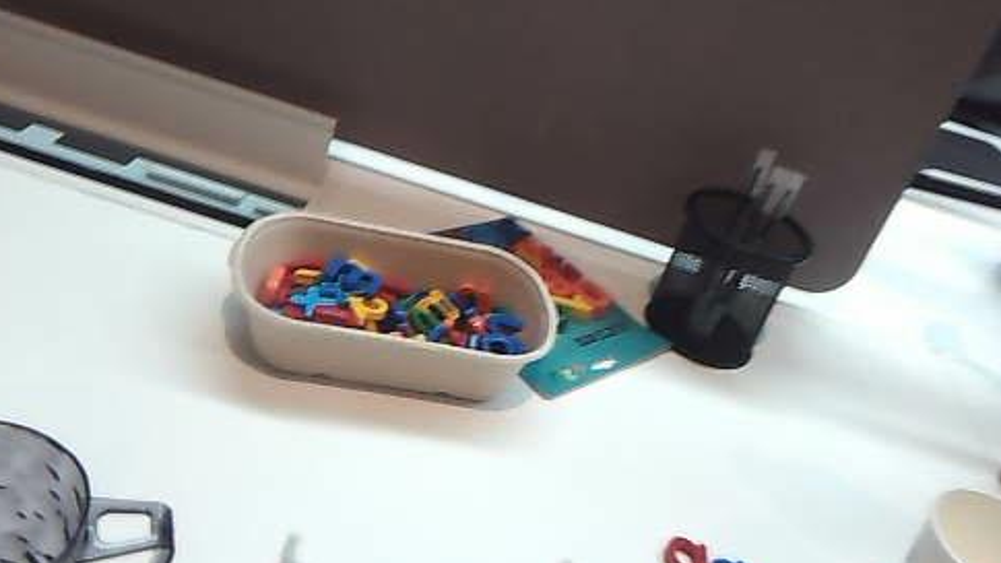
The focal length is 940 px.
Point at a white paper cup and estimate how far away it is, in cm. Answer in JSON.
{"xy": [993, 547], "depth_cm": 46.6}
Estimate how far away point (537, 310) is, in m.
0.57
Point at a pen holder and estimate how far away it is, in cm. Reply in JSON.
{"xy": [727, 269], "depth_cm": 62.9}
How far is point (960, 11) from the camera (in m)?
0.63
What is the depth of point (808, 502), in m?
0.56
